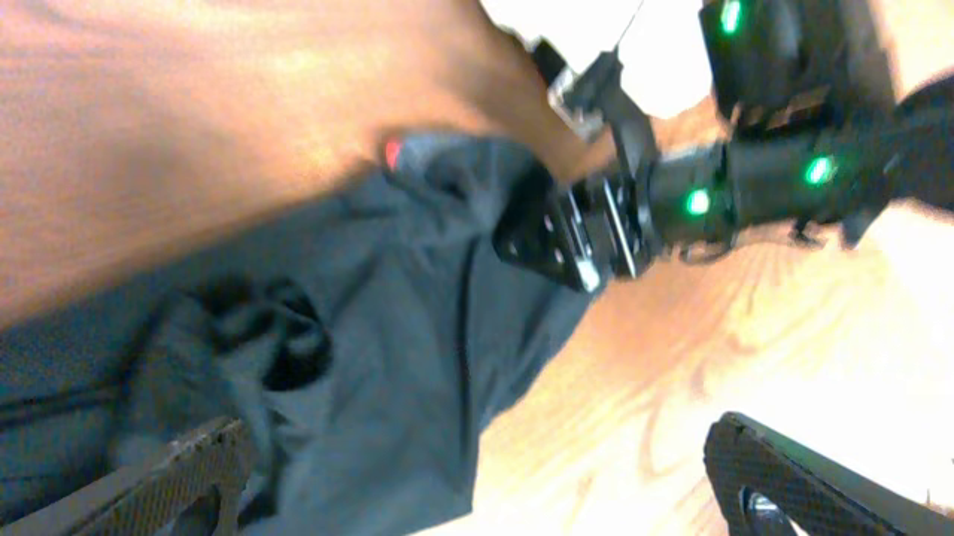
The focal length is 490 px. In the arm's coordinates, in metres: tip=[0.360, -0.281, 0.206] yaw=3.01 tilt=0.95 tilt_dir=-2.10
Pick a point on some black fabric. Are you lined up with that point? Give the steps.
Black fabric: pixel (349, 328)
Spot straight below the gripper: (302, 454)
Offset right in the picture: about 0.020 m
Offset up in the picture: about 0.075 m
Picture right, in the arm's axes = (cos(yaw), sin(yaw)) = (cos(3.01), sin(3.01)) = (-0.991, 0.131)
Picture up, in the arm's axes = (-sin(yaw), cos(yaw)) = (-0.131, -0.991)
Move = offset right * picture right + offset up * picture up = 0.020 * (-0.991, 0.131) + 0.075 * (-0.131, -0.991) = (-0.030, -0.072) m
Goal = tip + move = (0.360, -0.281) + (-0.030, -0.072) = (0.330, -0.353) m
Length of the move = sqrt((-0.030)^2 + (-0.072)^2) = 0.078 m
Lined up (within 0.02 m)? 0.078 >= 0.02, so no
